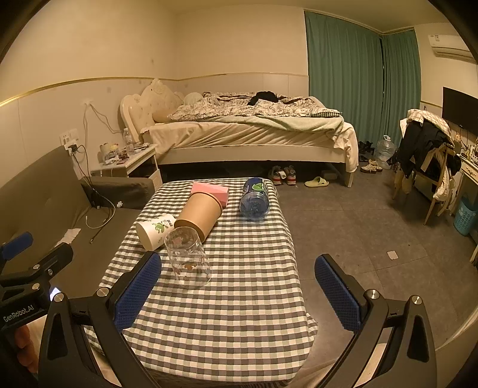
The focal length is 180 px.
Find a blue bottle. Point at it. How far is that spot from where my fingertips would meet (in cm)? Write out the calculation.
Where the fingertips would meet: at (240, 251), depth ≈ 12.9 cm
Blue bottle: at (254, 201), depth ≈ 43.4 cm
Forward = object depth − fingertip depth = 43.4 − 12.9 = 30.5 cm
Right of the fingertips ≈ 3.5 cm
Down from the fingertips ≈ -3.5 cm
Straight-line distance = √(forward² + right² + down²) = √(30.5² + 3.5² + (-3.5)²) = 30.9 cm
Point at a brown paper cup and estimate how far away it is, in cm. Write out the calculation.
Position in the image: (201, 210)
Edges: (184, 206), (214, 223)
Span in the image = √((214 − 184)² + (223 − 206)²) = 34 px
True span ≈ 7.5 cm
Depth = focal length × true span / span in the image = 180 × 7.5 / 34 = 39.7 cm
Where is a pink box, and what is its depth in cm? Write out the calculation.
Position in the image: (220, 192)
Edges: (191, 188), (228, 198)
Span in the image = √((228 − 191)² + (198 − 188)²) = 38 px
True span ≈ 10.0 cm
Depth = focal length × true span / span in the image = 180 × 10.0 / 38 = 47.4 cm
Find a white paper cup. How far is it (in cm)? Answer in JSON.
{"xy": [153, 231], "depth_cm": 34.1}
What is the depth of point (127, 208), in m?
0.891
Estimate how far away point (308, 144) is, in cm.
141.7
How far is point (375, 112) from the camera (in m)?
2.396
